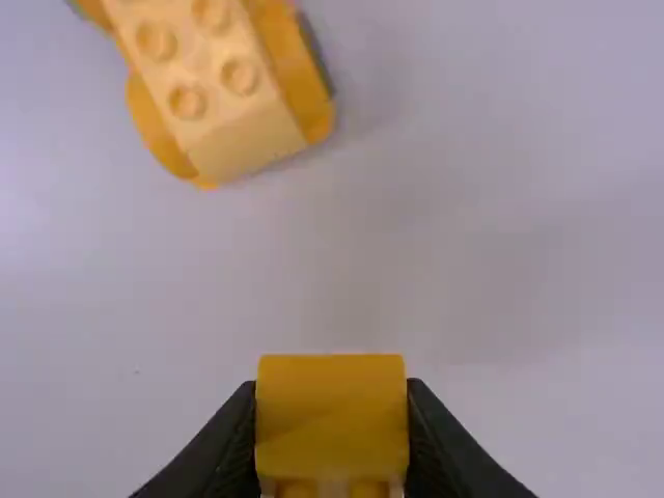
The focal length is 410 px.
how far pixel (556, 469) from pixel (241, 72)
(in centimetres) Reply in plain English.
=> distance from pixel (556, 469) to pixel (241, 72) is roughly 23.2cm
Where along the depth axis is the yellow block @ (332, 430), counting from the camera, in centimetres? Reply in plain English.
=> The camera depth at the yellow block @ (332, 430) is 8.3cm.
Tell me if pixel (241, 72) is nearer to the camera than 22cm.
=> Yes.
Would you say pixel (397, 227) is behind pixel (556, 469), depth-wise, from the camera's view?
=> No.
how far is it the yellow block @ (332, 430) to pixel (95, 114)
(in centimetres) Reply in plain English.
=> The actual distance between the yellow block @ (332, 430) and pixel (95, 114) is close to 14.6cm.
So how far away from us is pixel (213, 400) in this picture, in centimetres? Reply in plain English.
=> The depth of pixel (213, 400) is 19.2cm.
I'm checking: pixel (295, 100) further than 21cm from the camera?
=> No.
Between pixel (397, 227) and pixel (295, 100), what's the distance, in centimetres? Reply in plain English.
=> Pixel (397, 227) and pixel (295, 100) are 6.7cm apart.
